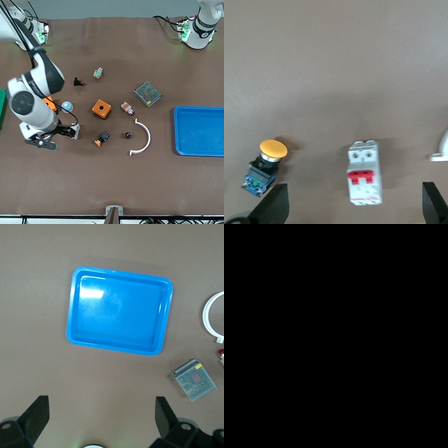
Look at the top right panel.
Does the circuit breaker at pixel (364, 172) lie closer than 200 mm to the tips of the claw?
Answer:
Yes
